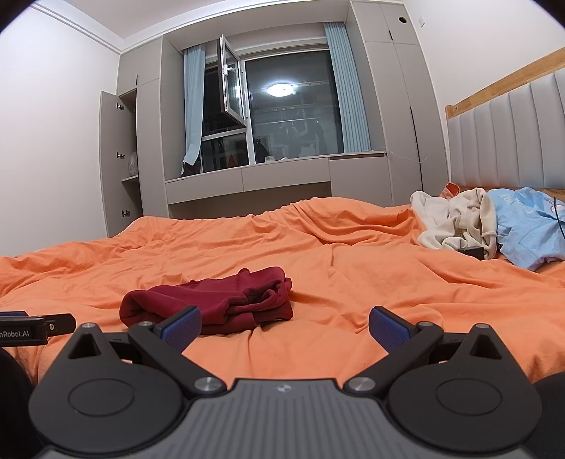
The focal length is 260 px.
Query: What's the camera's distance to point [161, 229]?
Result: 4.7 ft
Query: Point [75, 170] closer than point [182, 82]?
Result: yes
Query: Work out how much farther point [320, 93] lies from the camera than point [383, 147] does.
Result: 2.3 ft
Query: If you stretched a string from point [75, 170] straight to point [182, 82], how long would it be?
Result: 4.9 ft
